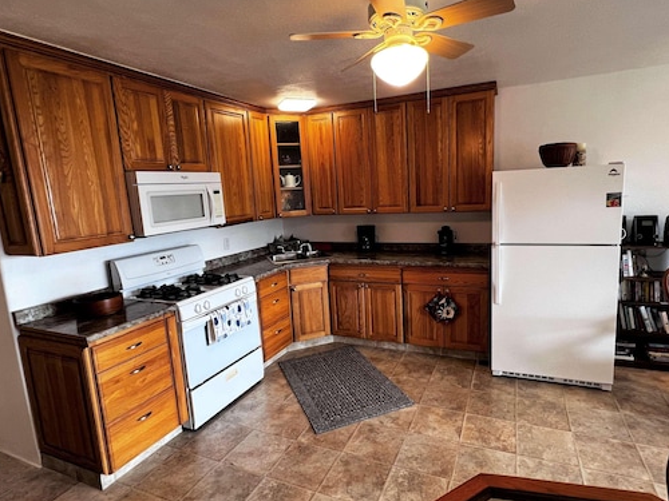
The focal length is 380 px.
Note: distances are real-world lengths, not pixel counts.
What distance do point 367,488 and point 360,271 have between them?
1.98 meters

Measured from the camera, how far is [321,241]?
178 inches

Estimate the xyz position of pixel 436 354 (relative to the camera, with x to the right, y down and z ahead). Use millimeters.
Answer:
(981, 989, 3610)

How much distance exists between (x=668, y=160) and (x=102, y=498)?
4.56 m

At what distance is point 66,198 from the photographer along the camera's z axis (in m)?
2.26

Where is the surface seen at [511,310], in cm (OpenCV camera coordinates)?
(141, 47, 297)

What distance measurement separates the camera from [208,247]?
365cm

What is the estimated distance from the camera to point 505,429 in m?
2.45

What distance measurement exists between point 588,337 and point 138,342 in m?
3.07

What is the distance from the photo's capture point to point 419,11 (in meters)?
1.54

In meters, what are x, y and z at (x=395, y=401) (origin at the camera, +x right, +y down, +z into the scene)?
(0.46, 1.13, 2.87)

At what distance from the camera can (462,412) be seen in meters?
2.68

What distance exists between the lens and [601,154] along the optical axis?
3.17 metres

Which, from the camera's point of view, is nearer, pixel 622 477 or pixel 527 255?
pixel 622 477

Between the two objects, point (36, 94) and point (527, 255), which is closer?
point (36, 94)

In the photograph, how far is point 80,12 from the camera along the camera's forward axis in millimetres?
1809

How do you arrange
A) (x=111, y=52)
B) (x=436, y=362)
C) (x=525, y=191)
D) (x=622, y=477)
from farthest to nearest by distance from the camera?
(x=436, y=362)
(x=525, y=191)
(x=111, y=52)
(x=622, y=477)

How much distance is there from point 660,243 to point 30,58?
14.3ft

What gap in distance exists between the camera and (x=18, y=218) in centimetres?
216

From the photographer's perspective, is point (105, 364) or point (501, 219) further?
point (501, 219)

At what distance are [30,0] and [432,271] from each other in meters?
3.05

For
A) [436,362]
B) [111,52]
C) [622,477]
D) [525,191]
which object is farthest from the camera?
[436,362]

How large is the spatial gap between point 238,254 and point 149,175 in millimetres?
1489
